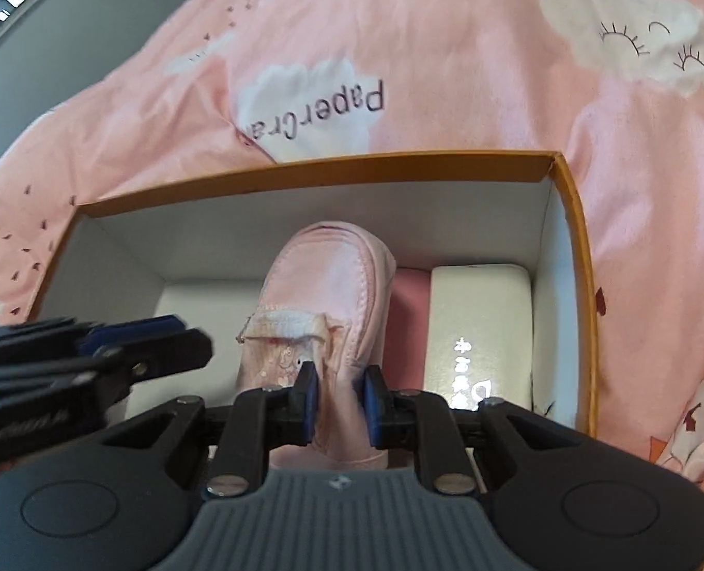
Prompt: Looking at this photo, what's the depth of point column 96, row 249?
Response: It's about 9.3 inches away.

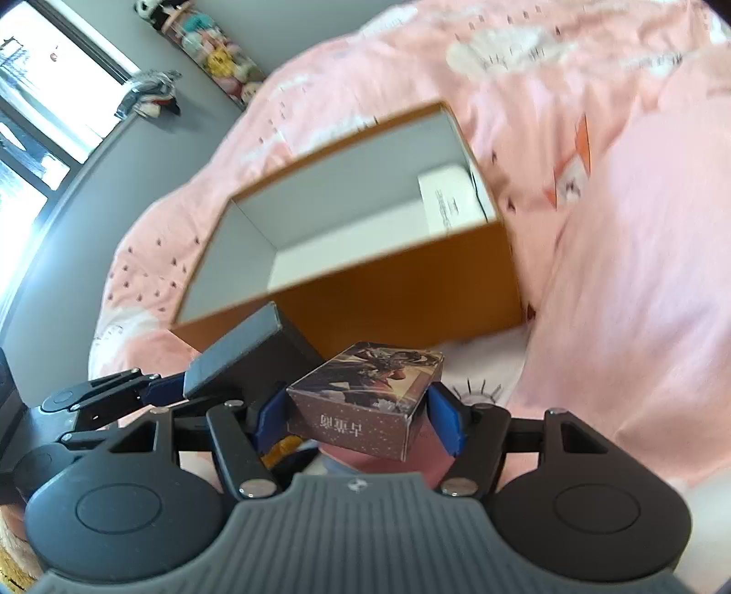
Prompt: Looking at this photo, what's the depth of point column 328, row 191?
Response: It's about 15.7 inches away.

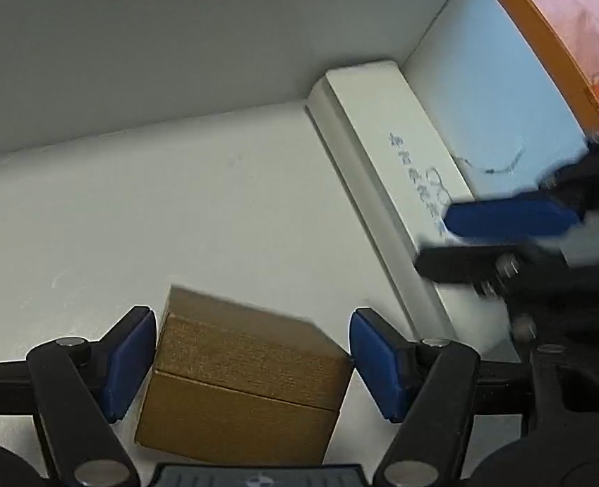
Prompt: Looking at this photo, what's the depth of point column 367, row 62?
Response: It's about 10.4 inches away.

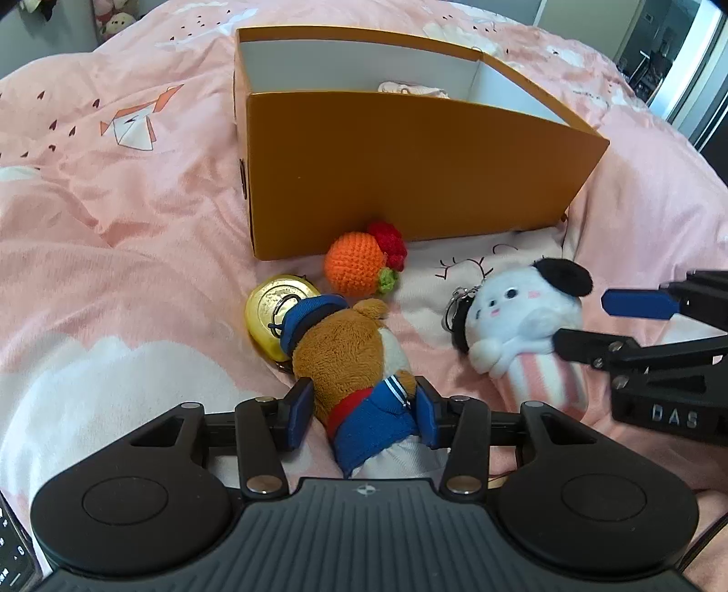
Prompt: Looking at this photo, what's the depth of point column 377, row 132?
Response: It's about 6.1 inches away.

